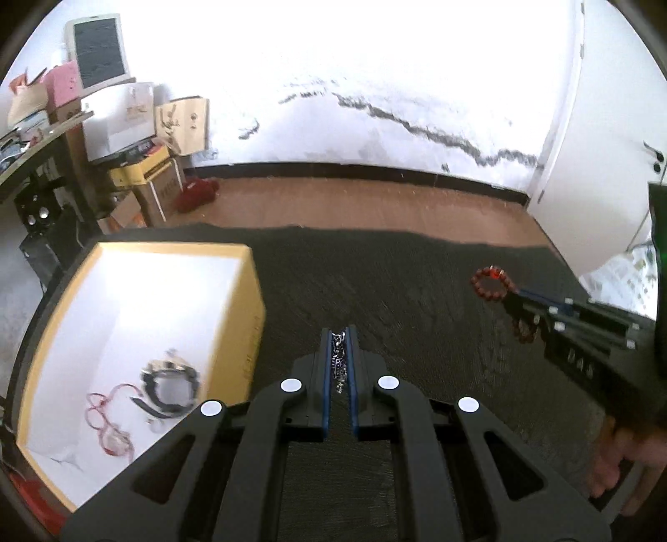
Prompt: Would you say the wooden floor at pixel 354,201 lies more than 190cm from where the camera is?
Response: Nope.

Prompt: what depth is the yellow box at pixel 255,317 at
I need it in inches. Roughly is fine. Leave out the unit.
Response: 11

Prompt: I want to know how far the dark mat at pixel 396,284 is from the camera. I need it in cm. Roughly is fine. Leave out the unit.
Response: 36

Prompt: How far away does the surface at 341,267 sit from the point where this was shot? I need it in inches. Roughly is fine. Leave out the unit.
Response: 15

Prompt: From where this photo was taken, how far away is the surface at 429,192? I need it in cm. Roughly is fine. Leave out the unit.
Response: 148

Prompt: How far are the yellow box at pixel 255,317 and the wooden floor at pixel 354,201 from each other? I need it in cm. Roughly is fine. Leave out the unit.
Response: 117

